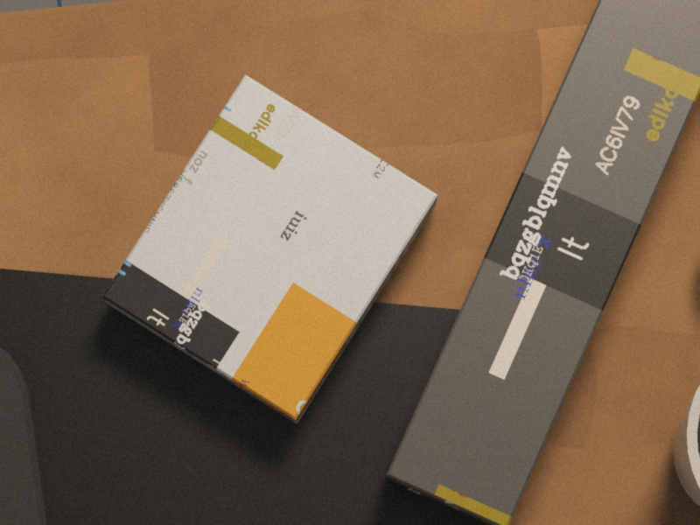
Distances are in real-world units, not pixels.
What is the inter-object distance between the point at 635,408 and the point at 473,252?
0.248 feet

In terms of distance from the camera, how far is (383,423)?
868 mm

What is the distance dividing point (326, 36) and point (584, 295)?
0.431 ft

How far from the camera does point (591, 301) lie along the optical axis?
83.3cm

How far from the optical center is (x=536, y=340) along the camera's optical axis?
83.2 centimetres

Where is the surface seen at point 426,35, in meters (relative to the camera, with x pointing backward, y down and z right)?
(-0.885, -0.078, 0.026)

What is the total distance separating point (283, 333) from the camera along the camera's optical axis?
2.768 feet

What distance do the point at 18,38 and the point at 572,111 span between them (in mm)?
193

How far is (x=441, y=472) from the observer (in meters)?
0.827

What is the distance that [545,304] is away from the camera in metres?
0.833

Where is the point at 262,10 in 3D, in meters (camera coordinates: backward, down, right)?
(-0.886, -0.086, -0.030)

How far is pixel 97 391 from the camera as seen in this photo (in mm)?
869

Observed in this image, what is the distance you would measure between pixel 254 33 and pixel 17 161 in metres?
0.092

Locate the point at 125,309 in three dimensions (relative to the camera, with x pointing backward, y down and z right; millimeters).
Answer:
(-845, 15, -73)

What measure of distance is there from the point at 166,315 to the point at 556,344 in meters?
0.127

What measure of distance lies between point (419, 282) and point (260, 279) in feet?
0.198

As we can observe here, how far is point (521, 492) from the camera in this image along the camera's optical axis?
827 millimetres

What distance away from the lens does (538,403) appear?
2.722ft
